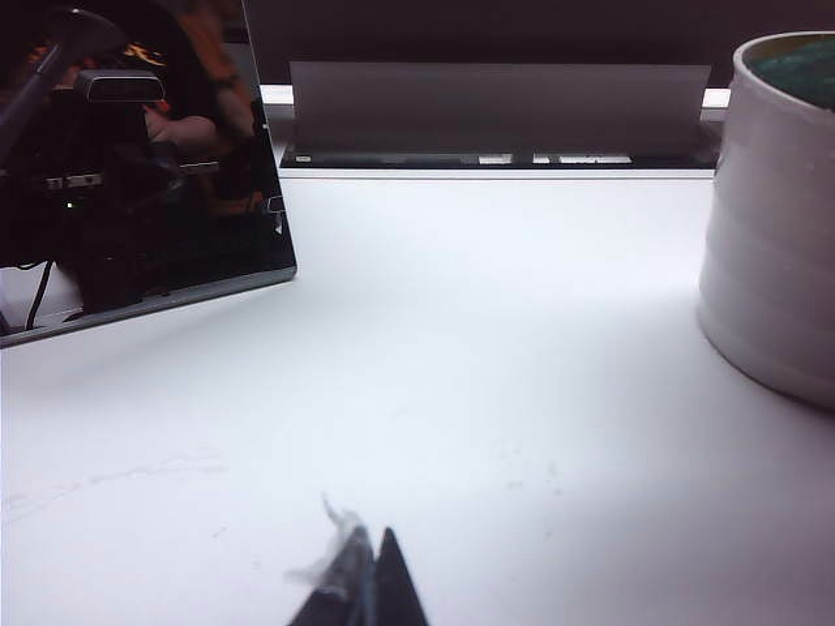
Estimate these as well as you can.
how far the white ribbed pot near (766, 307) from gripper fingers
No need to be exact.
approx. 24 cm

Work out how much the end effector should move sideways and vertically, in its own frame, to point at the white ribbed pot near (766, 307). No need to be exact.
right: 16 cm; down: 5 cm

